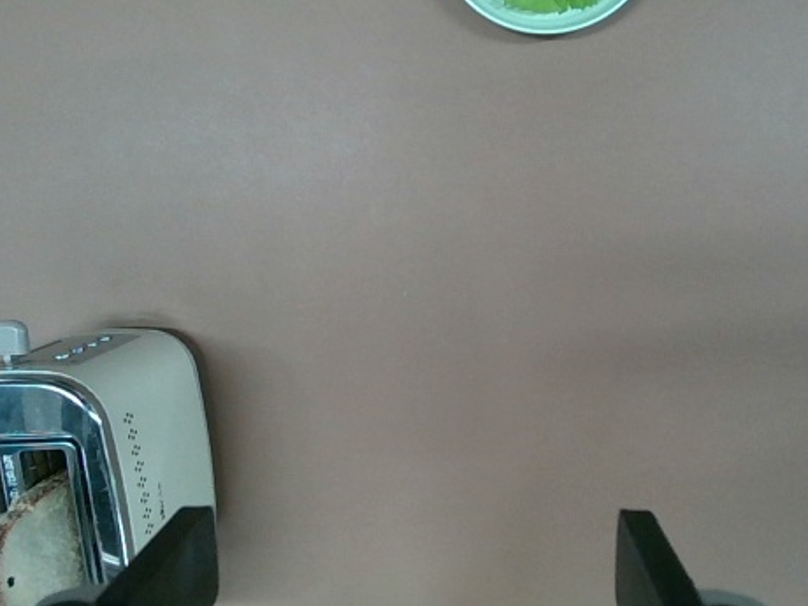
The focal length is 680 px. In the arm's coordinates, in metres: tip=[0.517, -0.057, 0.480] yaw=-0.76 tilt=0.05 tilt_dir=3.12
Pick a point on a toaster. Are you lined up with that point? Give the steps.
Toaster: pixel (104, 404)
Going straight down, the gripper lands at: (467, 297)
Gap right in the image ≈ -0.269 m
Gap up in the image ≈ -0.058 m
Image right, in the arm's axes = (cos(yaw), sin(yaw)) = (cos(-0.76), sin(-0.76)) = (0.725, -0.689)
Image up, in the arm's axes = (-sin(yaw), cos(yaw)) = (0.689, 0.725)
Move = gap right × image right + gap up × image up = -0.269 × (0.725, -0.689) + (-0.058) × (0.689, 0.725) = (-0.235, 0.143) m
Target = tip + move = (0.517, -0.057) + (-0.235, 0.143) = (0.282, 0.086) m
Length of the move = √((-0.235)² + 0.143²) = 0.275 m
Lined up (within 0.02 m)? 0.275 ≥ 0.02, so no
